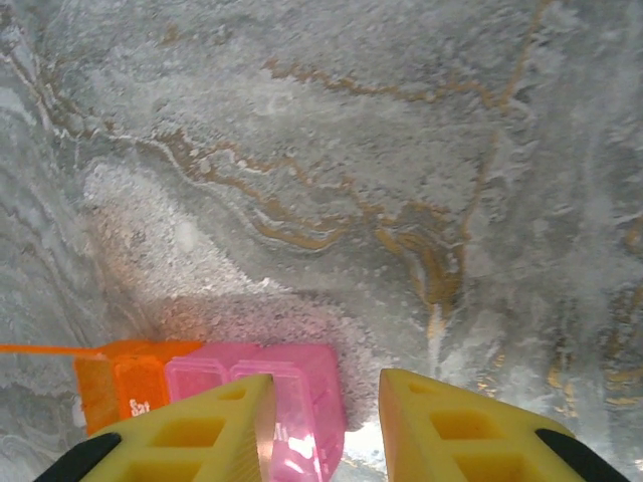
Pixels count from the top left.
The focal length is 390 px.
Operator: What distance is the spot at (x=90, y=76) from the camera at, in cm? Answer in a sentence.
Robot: The camera is separated from the spot at (x=90, y=76) by 16.6 cm.
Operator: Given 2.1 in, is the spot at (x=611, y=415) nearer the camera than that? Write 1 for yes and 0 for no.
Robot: 0
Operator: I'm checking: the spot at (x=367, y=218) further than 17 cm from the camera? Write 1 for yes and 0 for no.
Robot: 0
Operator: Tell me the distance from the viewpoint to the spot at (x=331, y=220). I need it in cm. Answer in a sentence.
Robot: The camera sees the spot at (x=331, y=220) at a depth of 12.4 cm.
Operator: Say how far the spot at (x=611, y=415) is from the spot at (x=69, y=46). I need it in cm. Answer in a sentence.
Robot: Taking depth into account, the spot at (x=611, y=415) and the spot at (x=69, y=46) are 23.4 cm apart.
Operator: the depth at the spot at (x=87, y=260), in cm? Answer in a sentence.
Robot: The spot at (x=87, y=260) has a depth from the camera of 18.4 cm.
